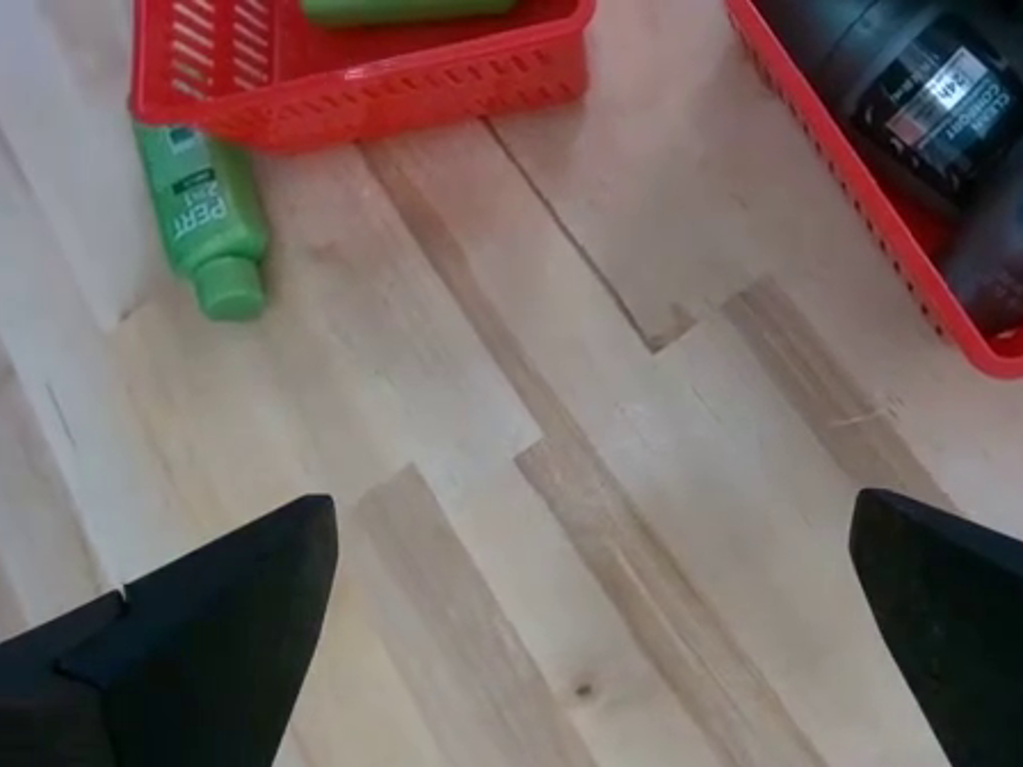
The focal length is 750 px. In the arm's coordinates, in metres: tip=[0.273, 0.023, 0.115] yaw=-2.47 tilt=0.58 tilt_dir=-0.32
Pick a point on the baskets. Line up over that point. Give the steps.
Baskets: pixel (501, 78)
Where the gripper would land: (715, 517)
Gap right in the image ≈ -0.057 m
Gap up in the image ≈ 0.134 m
Image right, in the arm's axes = (cos(yaw), sin(yaw)) = (cos(-2.47), sin(-2.47)) = (-0.783, -0.622)
Image up, in the arm's axes = (-sin(yaw), cos(yaw)) = (0.622, -0.783)
Move = gap right * image right + gap up * image up = -0.057 * (-0.783, -0.622) + 0.134 * (0.622, -0.783) = (0.128, -0.069) m
Goal = tip + move = (0.273, 0.023) + (0.128, -0.069) = (0.401, -0.046) m
Length of the move = sqrt(0.128^2 + (-0.069)^2) = 0.145 m
Lined up to begin with (within 0.02 m)? 0.145 >= 0.02, so no
